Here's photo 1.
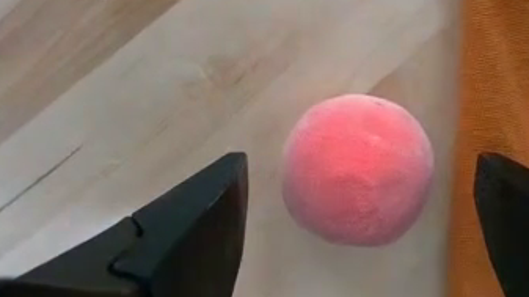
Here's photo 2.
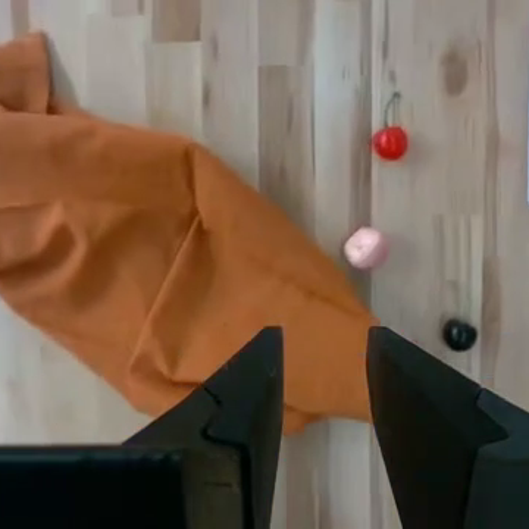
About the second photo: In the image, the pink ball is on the right.
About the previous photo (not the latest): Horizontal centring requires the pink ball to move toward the left.
